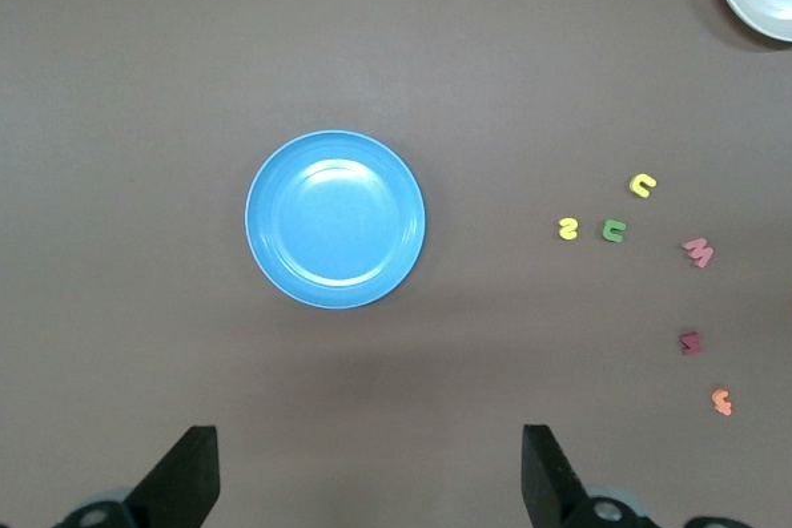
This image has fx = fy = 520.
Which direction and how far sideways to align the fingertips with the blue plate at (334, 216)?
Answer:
7 cm to the left
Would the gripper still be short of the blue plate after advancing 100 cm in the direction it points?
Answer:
no
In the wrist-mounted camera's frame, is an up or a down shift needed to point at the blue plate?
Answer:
up
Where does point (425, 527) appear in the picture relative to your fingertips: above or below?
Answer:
below
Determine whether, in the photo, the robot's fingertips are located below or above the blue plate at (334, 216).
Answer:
below
